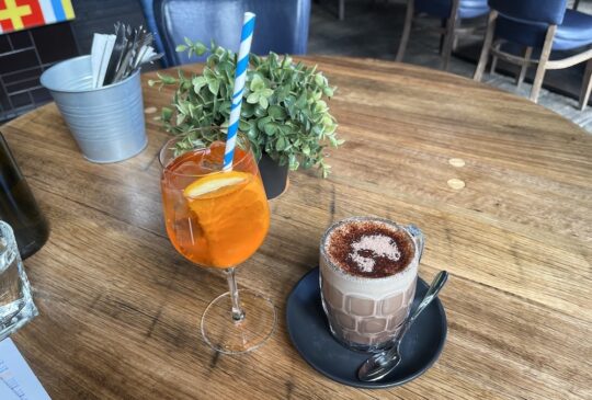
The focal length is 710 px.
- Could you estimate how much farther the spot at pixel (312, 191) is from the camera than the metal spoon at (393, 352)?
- 20.3 cm
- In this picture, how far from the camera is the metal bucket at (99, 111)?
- 84.8 cm
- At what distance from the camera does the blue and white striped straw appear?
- 62.1 cm
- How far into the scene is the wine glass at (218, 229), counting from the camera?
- 61.4 cm
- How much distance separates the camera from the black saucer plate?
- 63.4 cm
